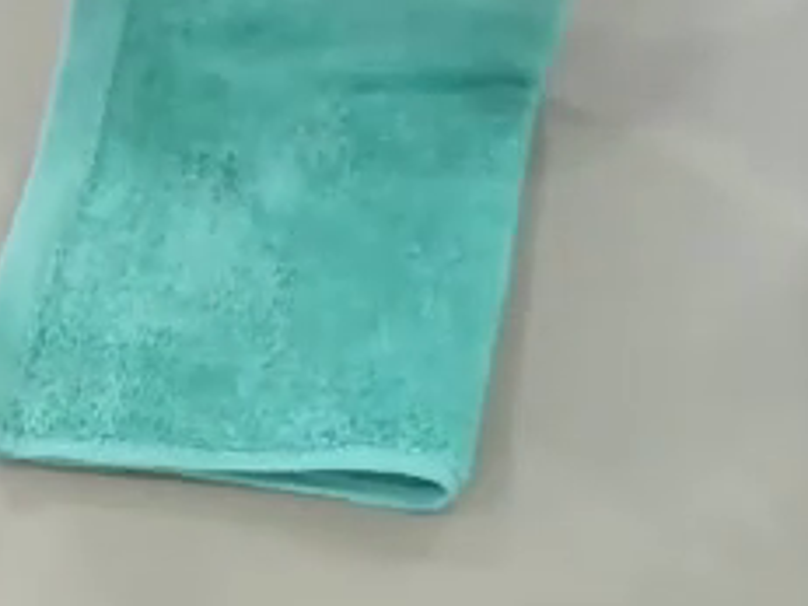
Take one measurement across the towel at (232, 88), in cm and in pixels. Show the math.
Real span ~ 17.7 cm
Endpoints: (66, 52), (527, 152)
Span in pixels = sqrt((527 - 66)**2 + (152 - 52)**2) = 472 px
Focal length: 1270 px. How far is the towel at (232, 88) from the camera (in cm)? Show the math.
Distance = focal length * real span / span in pixels = 1270 * 17.7 / 472 = 47.6 cm
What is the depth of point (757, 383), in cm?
41.4
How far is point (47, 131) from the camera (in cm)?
45.0
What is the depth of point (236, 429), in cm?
40.6
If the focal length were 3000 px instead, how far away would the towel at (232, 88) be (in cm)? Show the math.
Distance = focal length * real span / span in pixels = 3000 * 17.7 / 472 = 112.5 cm
